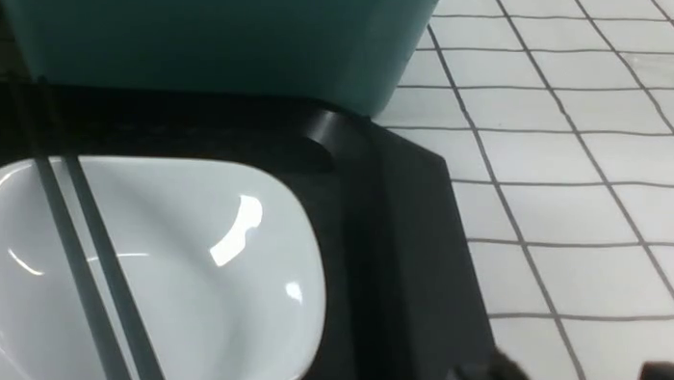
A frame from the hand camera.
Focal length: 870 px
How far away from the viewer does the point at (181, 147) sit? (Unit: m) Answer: 0.386
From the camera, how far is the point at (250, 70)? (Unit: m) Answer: 0.397
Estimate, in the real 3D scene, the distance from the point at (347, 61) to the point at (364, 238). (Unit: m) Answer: 0.097
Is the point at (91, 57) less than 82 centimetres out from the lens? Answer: yes
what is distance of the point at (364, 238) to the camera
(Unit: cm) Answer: 33.6
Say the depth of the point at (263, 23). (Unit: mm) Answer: 372
